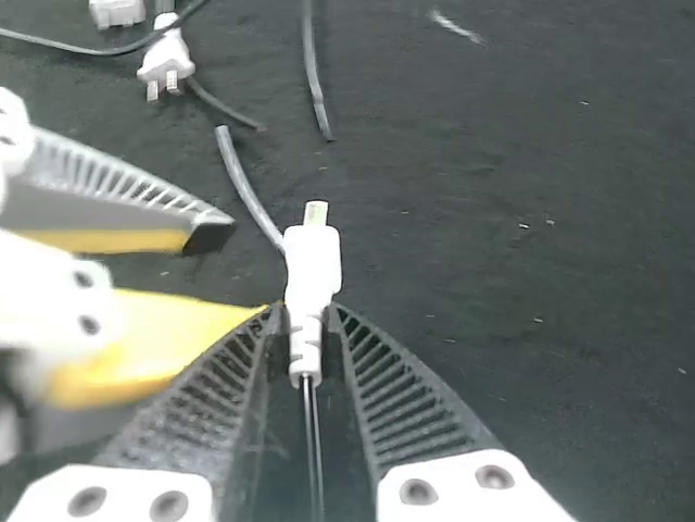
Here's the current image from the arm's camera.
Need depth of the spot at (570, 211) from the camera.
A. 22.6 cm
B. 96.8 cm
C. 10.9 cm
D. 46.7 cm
A
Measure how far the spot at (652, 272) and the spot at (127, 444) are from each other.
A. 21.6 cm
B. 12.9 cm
A
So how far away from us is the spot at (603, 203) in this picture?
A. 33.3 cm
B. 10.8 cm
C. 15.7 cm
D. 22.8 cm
D
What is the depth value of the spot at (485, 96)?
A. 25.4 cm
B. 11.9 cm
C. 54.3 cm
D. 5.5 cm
A
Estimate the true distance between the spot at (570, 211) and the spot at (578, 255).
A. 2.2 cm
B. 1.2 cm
A
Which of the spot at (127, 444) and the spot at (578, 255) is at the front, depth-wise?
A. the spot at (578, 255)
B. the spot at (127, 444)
B
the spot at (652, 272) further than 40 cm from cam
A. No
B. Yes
A
